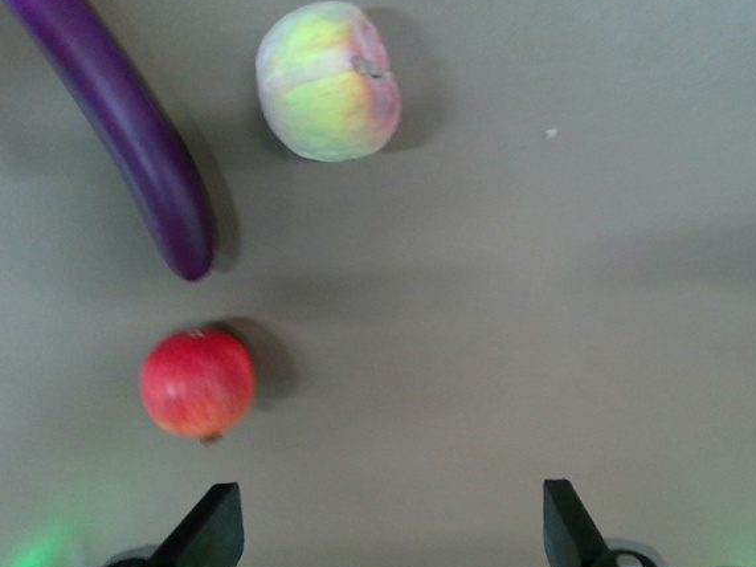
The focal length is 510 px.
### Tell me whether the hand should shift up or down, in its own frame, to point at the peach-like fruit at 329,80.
Up

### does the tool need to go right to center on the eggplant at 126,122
No

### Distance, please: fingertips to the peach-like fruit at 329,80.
Approx. 18.5 cm

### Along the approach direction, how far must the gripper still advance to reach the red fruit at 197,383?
Approx. 17.9 cm

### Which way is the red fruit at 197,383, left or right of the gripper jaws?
Left

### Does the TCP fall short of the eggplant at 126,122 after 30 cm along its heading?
No

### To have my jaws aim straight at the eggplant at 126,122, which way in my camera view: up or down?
Up

